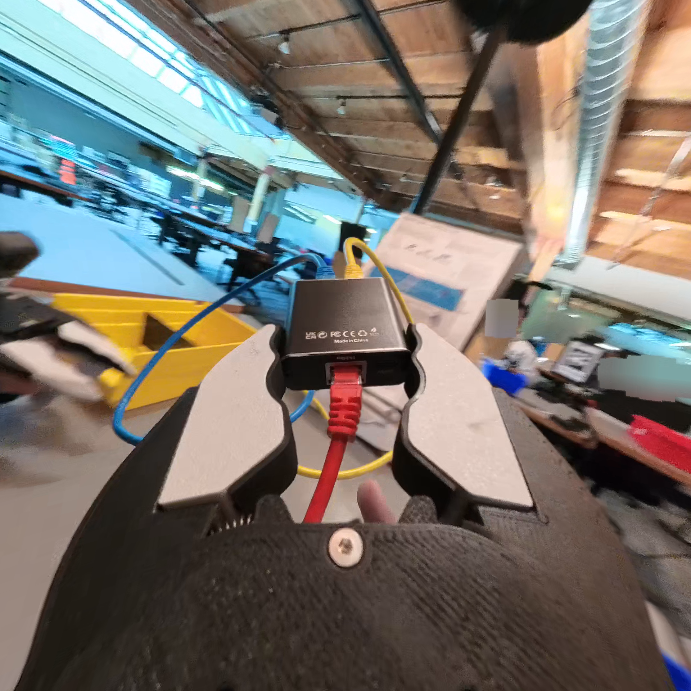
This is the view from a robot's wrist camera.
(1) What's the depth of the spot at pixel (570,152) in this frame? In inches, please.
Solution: Close to 118.6in.
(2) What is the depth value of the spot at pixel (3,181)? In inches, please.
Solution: I'd estimate 78.1in.
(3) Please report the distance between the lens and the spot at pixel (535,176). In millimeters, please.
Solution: The depth is 3560mm.
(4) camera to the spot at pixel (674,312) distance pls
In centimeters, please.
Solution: 496.2cm.
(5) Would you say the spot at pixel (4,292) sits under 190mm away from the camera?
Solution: no
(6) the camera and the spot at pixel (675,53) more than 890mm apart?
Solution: yes
